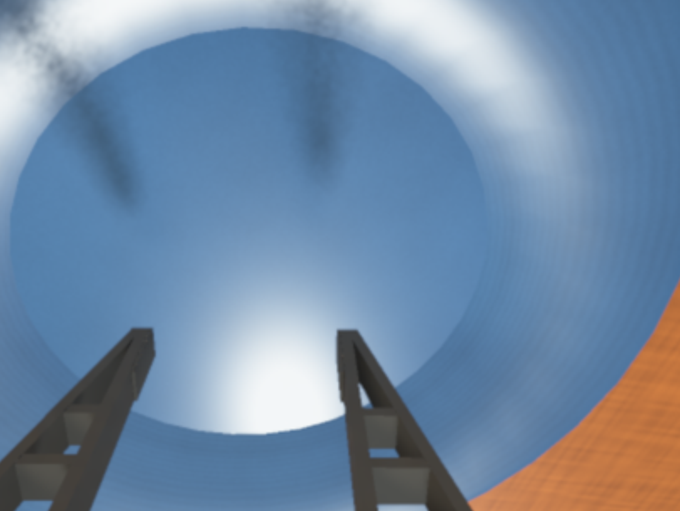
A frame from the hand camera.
how far left right up down to get on point column 240, row 99
A rough figure will do.
left 0 centimeters, up 4 centimeters

To aim the TCP right at the plate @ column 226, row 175, is that up or down in the image?
up

Operator question: how far should I jog the arm left/right and up/down to center on point column 198, row 280? A rough figure will do.
left 1 centimeter, up 0 centimeters

From the fingertips, how far forward (along the gripper axis) is point column 198, row 280? A rough figure will do.
2 centimeters

Is the plate still farther away than 3 centimeters along the line the tool tip is pointing? (yes/no)
no

